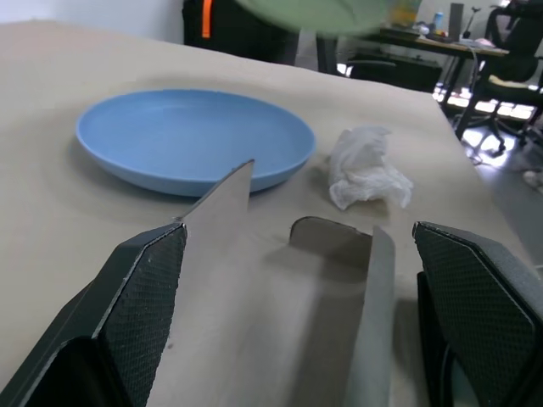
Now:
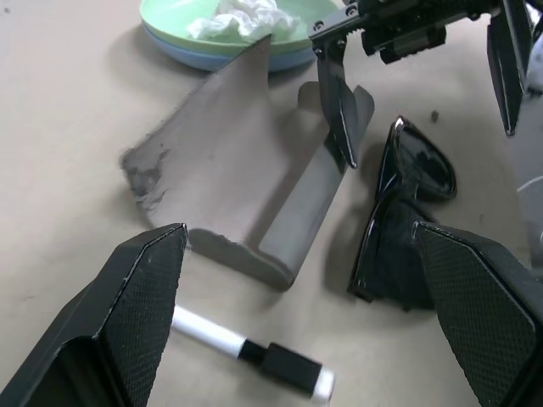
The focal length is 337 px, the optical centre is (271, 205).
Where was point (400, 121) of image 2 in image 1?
hidden
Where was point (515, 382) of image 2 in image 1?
on the gripper
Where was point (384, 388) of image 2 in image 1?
out of view
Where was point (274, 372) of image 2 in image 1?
out of view
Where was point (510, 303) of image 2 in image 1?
on the gripper
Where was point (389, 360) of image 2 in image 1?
out of view
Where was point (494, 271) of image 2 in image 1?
on the gripper
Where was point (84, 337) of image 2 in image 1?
on the gripper
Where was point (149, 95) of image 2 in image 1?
[84, 226]
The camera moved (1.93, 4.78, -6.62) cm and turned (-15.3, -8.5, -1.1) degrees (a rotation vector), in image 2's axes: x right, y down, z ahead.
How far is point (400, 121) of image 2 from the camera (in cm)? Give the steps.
Same point in image 1: hidden, so can't triangulate
Depth ≈ 22.5 cm
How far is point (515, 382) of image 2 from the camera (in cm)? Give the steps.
Same point in image 1: it moves with the camera, so can't triangulate
Depth ≈ 6.0 cm
